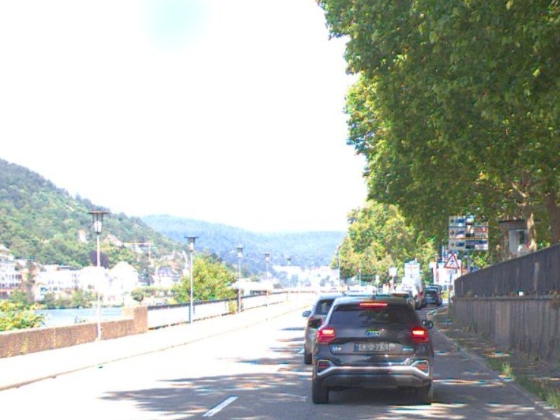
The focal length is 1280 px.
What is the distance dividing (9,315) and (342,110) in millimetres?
28607

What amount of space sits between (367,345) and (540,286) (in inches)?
492

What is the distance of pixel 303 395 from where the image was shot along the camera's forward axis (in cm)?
2026

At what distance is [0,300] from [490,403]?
2356 cm

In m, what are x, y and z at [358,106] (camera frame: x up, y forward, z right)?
(4.94, 63.88, 3.91)

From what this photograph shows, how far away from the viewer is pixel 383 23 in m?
32.4

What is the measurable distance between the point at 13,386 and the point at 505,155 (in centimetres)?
2526

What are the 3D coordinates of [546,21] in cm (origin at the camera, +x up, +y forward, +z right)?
(296, 2088, 437)

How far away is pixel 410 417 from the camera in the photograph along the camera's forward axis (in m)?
16.6

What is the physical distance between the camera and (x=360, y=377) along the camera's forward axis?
17774mm

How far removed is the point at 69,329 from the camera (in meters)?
40.4

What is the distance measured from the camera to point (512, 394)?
796 inches

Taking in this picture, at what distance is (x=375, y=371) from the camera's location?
1769cm

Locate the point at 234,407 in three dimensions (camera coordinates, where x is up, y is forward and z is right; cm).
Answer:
(-265, 1794, -64)

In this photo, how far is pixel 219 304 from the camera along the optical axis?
258 ft

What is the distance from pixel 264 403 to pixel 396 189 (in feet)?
146

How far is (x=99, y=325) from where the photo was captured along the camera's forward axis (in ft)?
145
